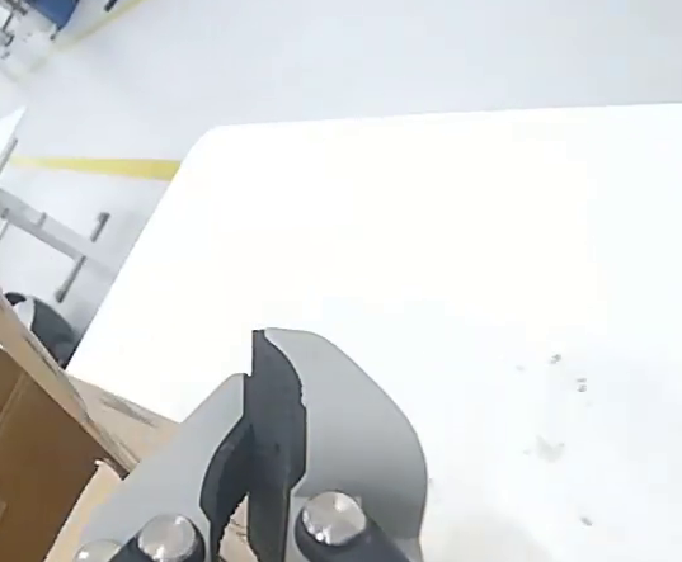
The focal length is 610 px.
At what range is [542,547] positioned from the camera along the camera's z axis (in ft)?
0.874

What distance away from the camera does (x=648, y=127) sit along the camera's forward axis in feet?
1.139

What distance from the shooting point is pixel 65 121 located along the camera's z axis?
4.468 metres

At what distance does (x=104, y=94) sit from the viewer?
4.037 metres

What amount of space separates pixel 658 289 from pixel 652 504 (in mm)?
99

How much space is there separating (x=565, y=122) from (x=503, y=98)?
3.574 feet

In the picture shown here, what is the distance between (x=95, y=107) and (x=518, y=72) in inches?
132.28

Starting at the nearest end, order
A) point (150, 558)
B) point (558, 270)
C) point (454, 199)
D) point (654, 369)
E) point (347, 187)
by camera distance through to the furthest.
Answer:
1. point (150, 558)
2. point (654, 369)
3. point (558, 270)
4. point (454, 199)
5. point (347, 187)

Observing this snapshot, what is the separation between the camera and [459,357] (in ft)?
1.162

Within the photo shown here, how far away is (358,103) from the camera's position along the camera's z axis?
5.940ft

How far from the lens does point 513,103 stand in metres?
1.388

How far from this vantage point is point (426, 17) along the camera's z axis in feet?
5.861

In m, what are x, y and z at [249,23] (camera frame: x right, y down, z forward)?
(-0.409, -1.072, 2.715)

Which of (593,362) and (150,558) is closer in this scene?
(150,558)

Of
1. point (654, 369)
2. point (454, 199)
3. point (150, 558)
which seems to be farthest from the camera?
point (454, 199)

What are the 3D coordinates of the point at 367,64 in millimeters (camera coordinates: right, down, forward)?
(58, -612, 1880)

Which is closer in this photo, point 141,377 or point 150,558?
point 150,558

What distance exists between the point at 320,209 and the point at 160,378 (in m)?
0.231

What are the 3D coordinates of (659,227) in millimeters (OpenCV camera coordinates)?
(149, -24, 312)

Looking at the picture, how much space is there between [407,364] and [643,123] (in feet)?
0.591

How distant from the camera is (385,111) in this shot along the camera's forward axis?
1697 millimetres

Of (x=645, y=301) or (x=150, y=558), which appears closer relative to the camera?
(x=150, y=558)

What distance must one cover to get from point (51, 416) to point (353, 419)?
1.249ft
